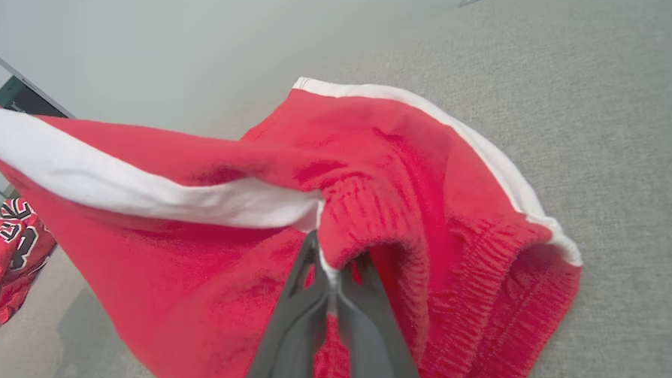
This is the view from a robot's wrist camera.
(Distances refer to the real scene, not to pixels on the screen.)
### How far is it from pixel <668, 302> over to pixel <94, 61>?
98.7cm

### What is the distance between pixel <38, 328> and pixel <407, 19>, measured point to point?
65.2cm

### Between pixel <38, 328> and pixel <668, 302>, what's closest to the camera?
pixel <668, 302>

### How far does the camera sit from pixel <407, 19>?
62.8cm

